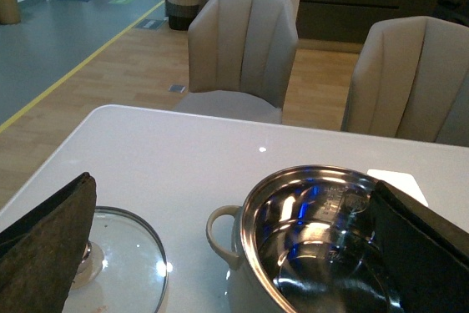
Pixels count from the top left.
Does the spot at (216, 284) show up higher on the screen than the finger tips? no
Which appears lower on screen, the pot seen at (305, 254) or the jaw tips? the pot seen at (305, 254)
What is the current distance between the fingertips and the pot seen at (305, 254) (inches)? 15.4
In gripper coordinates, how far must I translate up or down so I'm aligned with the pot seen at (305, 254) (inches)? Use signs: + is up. -12.0
